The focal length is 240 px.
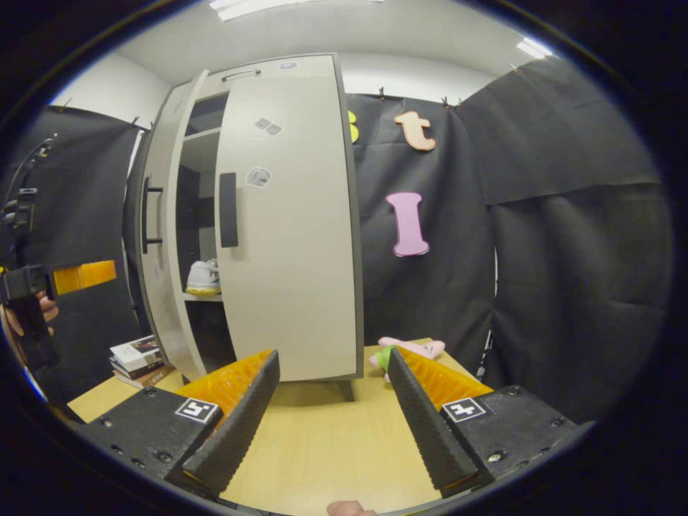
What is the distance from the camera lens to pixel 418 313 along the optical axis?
39.15 inches

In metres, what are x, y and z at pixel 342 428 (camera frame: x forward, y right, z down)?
(0.370, 0.006, 0.424)

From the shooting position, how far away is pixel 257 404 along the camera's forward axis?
0.294 ft

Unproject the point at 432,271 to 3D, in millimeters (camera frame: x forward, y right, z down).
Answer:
(988, 404, 70)

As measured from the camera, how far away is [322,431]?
36.3cm

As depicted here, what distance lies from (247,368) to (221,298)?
1.257 feet

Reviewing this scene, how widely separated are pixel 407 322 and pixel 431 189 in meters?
0.695

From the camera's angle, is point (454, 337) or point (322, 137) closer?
point (322, 137)

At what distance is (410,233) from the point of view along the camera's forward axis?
0.951 m

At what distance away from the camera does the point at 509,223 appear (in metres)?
0.848

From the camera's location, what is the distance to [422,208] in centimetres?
96.0

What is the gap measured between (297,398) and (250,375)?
51.4 cm

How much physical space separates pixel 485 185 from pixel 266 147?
1.048 m

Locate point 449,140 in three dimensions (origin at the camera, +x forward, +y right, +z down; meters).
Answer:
(0.967, 0.564, -0.696)

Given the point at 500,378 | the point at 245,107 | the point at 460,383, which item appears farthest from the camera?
the point at 500,378

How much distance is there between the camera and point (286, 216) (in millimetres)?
393

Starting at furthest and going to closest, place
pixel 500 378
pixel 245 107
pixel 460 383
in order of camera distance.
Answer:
pixel 500 378 > pixel 245 107 > pixel 460 383

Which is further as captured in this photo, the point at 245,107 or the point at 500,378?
the point at 500,378

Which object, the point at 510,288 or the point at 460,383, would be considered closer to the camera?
the point at 460,383

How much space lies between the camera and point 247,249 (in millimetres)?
379

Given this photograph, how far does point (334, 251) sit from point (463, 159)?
3.312 feet

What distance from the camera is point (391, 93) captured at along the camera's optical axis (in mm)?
959

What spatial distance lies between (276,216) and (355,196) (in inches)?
6.25
